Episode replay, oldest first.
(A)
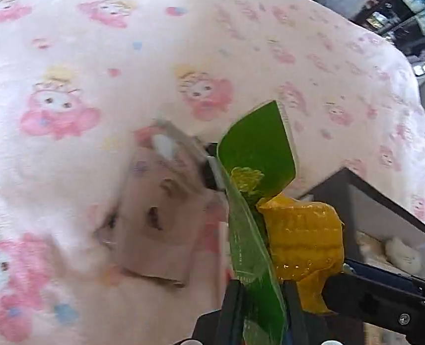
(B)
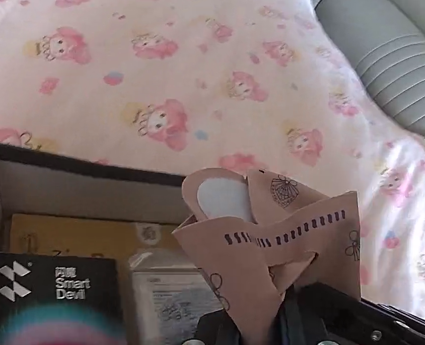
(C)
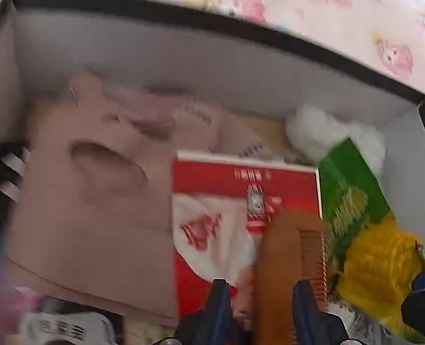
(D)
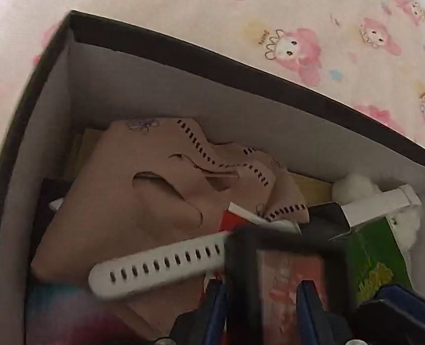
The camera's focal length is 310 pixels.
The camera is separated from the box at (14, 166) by 0.09 meters.
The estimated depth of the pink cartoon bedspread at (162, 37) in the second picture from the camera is 0.50 meters.
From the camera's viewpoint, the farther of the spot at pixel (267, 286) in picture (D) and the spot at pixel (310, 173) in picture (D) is the spot at pixel (310, 173) in picture (D).
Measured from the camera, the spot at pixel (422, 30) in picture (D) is 0.43 meters away.
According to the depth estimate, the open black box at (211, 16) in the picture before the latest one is 0.14 meters from the camera.
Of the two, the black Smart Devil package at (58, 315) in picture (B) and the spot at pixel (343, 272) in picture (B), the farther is the black Smart Devil package at (58, 315) in picture (B).
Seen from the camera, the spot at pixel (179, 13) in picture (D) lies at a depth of 0.26 meters.
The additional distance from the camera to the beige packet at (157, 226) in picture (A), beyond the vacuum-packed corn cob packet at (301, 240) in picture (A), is 0.16 meters.
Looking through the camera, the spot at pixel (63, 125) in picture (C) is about 0.13 meters away.
